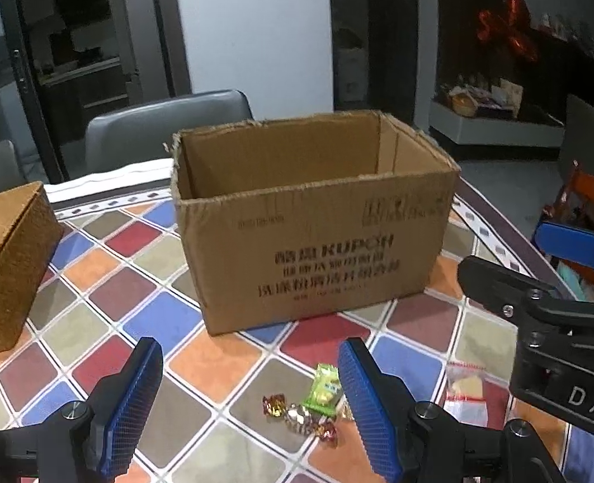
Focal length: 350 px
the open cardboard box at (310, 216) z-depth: 25 centimetres
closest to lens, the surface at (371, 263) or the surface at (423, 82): the surface at (371, 263)
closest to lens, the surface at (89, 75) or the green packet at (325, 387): the green packet at (325, 387)
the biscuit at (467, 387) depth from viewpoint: 25 centimetres
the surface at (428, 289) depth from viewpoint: 36 centimetres
